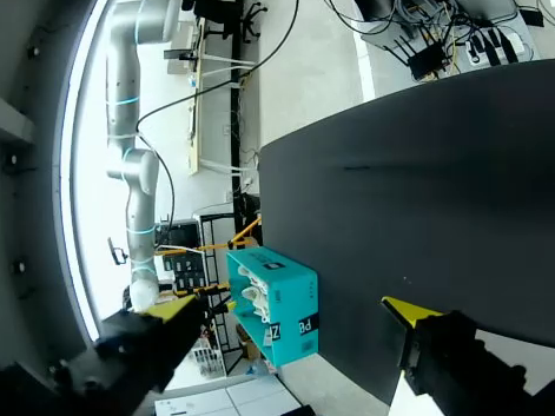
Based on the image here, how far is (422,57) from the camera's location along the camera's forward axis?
0.83 m

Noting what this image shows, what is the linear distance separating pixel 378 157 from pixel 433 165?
125 mm

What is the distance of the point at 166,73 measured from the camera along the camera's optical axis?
118.73 inches

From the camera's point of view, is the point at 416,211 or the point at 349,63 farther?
the point at 349,63

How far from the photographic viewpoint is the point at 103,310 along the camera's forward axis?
263.3cm

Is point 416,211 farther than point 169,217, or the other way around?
point 169,217

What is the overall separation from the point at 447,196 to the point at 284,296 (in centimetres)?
46.8

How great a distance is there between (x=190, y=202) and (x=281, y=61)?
2.11 meters

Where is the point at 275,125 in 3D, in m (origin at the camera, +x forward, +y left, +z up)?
(2.511, 0.028, 0.867)

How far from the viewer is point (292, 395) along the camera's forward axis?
102.35 inches

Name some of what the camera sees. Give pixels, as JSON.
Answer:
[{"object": "shoebox", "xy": [258, 279]}]

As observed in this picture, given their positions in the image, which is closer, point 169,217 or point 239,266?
point 239,266

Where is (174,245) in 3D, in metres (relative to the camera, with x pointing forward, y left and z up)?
(2.786, 1.236, -0.446)

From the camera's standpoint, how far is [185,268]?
2.87 m

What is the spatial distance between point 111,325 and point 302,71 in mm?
2280

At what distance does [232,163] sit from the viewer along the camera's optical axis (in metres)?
3.51

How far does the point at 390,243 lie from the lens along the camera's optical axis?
0.44 meters

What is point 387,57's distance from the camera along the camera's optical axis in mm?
1102
